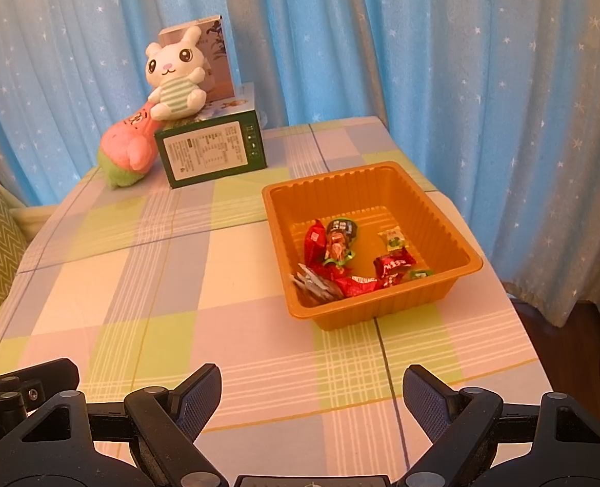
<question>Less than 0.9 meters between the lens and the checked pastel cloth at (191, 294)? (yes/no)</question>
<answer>Yes</answer>
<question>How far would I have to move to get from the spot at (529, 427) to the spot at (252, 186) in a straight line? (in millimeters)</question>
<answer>667 millimeters</answer>
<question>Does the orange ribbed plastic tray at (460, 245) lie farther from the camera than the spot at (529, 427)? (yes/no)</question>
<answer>Yes</answer>
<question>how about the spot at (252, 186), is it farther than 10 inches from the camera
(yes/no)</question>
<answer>Yes</answer>
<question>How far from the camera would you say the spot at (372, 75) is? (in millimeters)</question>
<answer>845 millimeters</answer>
